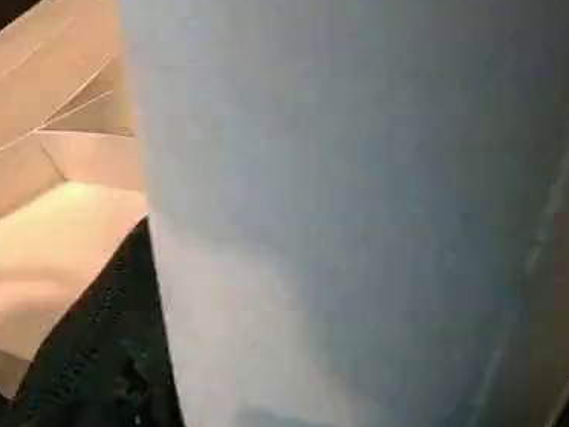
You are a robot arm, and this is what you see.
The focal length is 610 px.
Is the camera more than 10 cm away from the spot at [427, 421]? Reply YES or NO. NO
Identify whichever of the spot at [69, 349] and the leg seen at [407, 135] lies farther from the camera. the spot at [69, 349]
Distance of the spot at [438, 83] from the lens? 4.3 cm
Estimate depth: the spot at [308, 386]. 6.1 cm
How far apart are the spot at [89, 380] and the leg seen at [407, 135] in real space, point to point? 4.7 cm
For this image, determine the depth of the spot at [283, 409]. 6.4 cm
